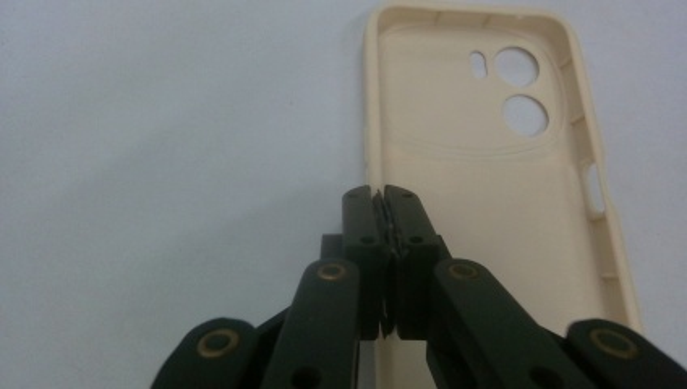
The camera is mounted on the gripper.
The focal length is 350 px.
Input: Tell me the distance between the beige phone case at (485, 211) and pixel (564, 21).
1. 17.7 cm
2. 8.4 cm
Output: 2
Input: Work out which of pixel (564, 21) and the beige phone case at (485, 211) is closer to the camera.
1. pixel (564, 21)
2. the beige phone case at (485, 211)
Output: 2
Input: So how far away from us is pixel (188, 240) in this picture?
1. 6.5 cm
2. 10.9 cm
Output: 2
